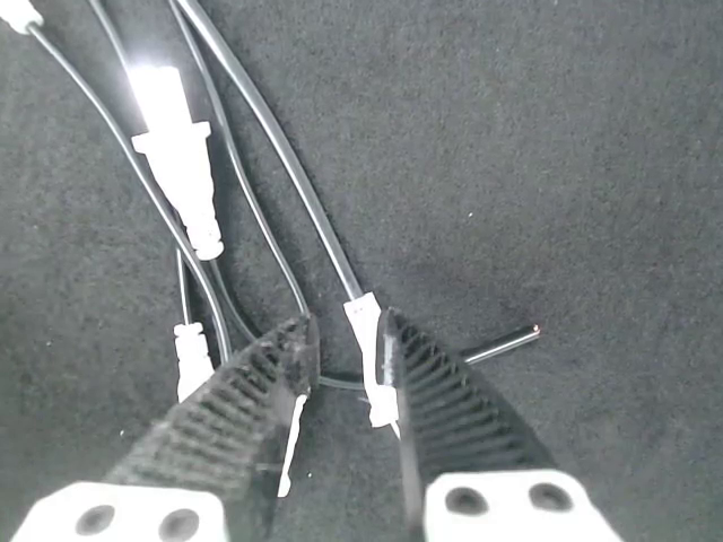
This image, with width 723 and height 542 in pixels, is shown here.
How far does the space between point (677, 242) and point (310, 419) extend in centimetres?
12.9

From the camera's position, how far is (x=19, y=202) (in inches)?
6.00

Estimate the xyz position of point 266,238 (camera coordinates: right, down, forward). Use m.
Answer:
(-0.027, -0.007, 0.156)

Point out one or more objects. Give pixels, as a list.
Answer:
- plug (372,374)

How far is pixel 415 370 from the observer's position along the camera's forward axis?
106 mm

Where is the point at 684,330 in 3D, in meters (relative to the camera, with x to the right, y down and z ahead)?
(0.106, 0.022, 0.166)

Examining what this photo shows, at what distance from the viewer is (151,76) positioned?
0.471 ft

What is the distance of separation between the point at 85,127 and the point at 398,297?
10.5cm

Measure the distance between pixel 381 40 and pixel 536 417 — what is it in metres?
0.13

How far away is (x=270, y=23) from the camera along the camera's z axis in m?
0.14

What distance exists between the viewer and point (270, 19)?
143 mm

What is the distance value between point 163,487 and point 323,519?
11.6 cm

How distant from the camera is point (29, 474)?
0.17 metres

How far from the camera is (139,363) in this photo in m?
0.16

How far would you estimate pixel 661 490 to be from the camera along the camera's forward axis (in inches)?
7.04

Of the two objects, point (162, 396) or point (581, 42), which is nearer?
point (581, 42)
